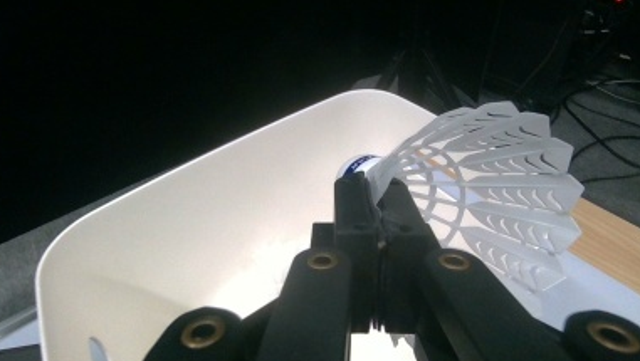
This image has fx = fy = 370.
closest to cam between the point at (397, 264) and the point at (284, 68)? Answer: the point at (397, 264)
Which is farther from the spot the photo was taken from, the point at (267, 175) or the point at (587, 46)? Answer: the point at (587, 46)
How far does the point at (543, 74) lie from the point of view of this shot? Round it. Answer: 1.3 meters
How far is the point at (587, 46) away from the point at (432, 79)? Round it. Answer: 0.6 meters
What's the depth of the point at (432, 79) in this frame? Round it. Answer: 1.4 meters
